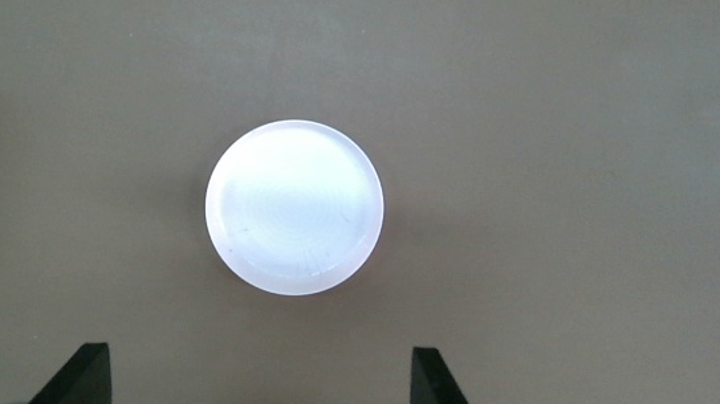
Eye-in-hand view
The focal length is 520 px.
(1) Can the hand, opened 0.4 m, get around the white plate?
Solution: yes
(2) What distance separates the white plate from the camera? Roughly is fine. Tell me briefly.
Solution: It's roughly 0.55 m from the lens.
